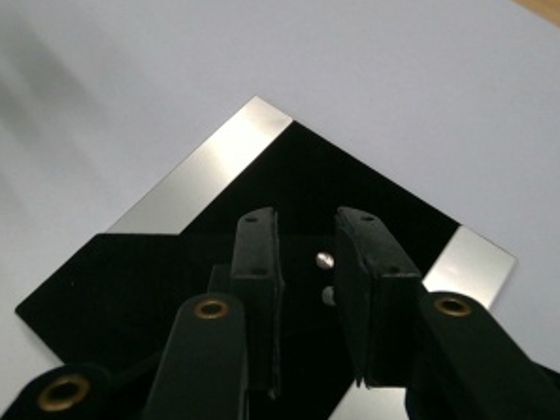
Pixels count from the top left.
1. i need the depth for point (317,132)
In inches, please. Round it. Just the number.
9
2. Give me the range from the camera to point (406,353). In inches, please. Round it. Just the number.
3
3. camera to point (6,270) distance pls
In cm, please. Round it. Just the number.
19
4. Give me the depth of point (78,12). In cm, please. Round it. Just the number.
27
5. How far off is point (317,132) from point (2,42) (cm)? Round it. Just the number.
21
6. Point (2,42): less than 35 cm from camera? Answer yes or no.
yes
